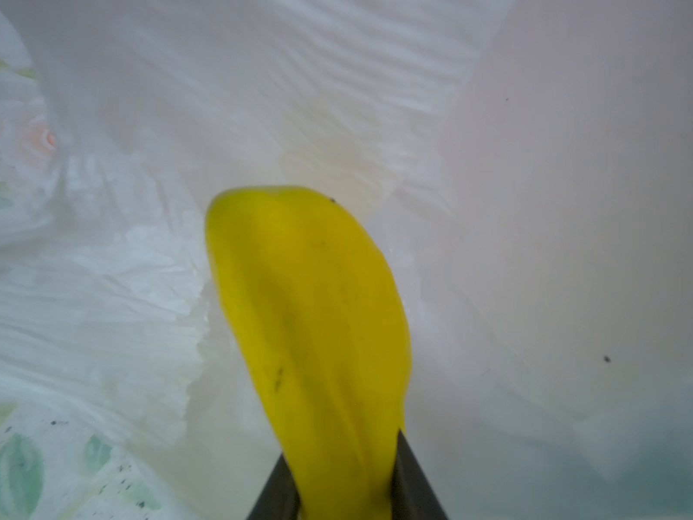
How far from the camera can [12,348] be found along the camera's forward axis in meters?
0.16

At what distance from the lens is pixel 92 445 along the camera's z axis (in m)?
0.15

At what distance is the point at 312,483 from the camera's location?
0.06m

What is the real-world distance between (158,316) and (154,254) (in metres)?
0.05

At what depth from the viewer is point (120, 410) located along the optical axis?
6.38 inches

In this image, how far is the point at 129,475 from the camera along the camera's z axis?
15.0 cm

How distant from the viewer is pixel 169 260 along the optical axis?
0.703ft

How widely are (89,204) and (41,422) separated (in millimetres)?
138

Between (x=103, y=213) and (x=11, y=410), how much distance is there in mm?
125

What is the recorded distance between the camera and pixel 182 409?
6.75 inches

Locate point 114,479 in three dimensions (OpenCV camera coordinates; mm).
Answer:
(-122, 108, 147)

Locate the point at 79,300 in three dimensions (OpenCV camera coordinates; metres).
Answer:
(-0.168, 0.024, 0.183)

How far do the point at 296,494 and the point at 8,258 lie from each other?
0.24 m

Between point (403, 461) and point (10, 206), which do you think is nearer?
point (403, 461)

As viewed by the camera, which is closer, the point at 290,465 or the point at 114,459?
the point at 290,465

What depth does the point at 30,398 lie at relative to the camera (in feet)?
0.50

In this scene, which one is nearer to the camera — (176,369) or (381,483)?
(381,483)
